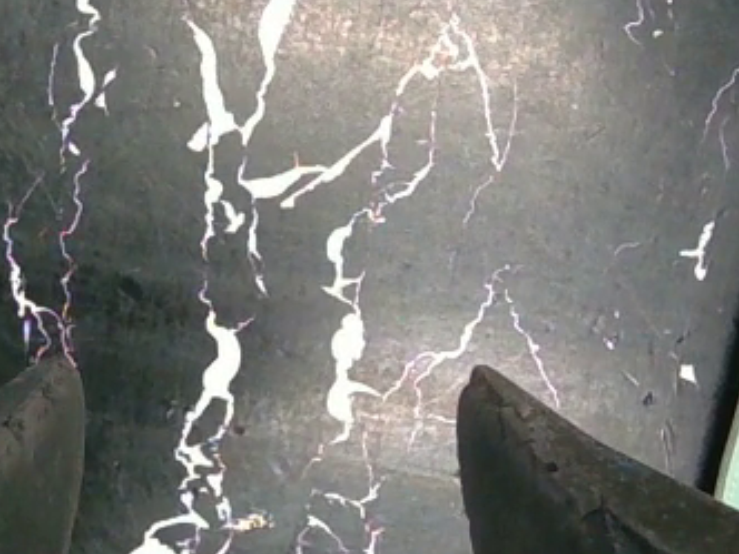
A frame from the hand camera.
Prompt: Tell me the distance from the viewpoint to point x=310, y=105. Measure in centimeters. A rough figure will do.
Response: 25cm

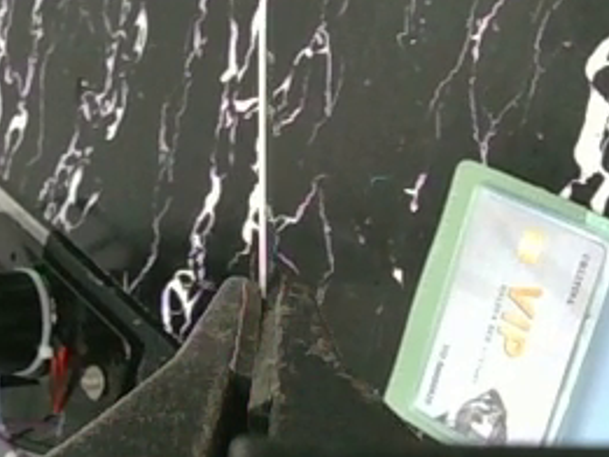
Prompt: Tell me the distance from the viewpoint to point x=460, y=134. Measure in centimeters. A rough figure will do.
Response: 39cm

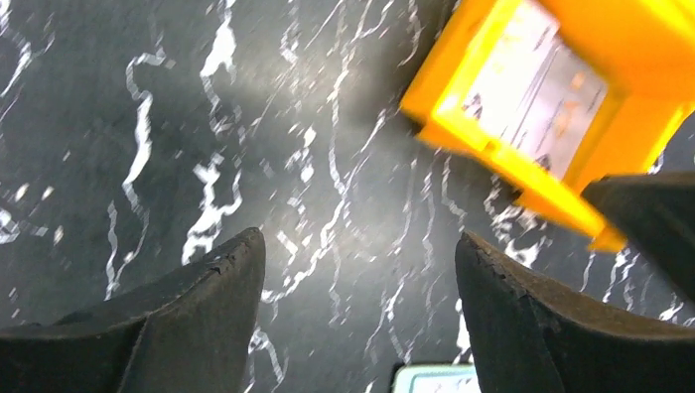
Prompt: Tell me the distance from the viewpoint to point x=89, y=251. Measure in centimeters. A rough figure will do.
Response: 24cm

